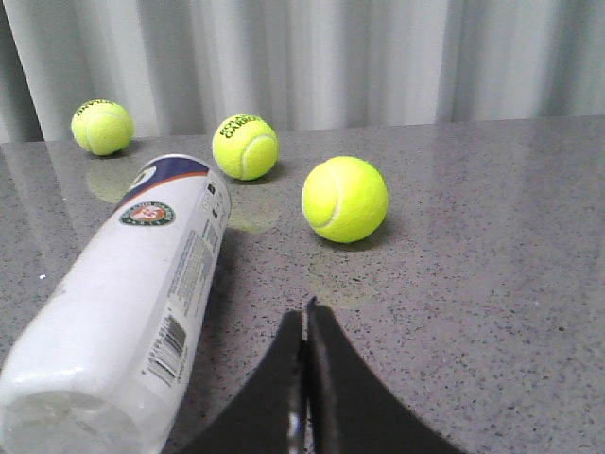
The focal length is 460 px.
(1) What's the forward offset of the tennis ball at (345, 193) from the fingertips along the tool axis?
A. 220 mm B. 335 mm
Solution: A. 220 mm
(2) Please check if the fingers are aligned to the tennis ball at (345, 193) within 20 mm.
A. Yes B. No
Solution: B. No
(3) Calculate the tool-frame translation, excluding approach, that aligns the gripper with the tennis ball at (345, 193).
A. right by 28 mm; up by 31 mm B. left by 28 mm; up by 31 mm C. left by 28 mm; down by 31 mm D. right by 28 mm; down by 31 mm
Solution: D. right by 28 mm; down by 31 mm
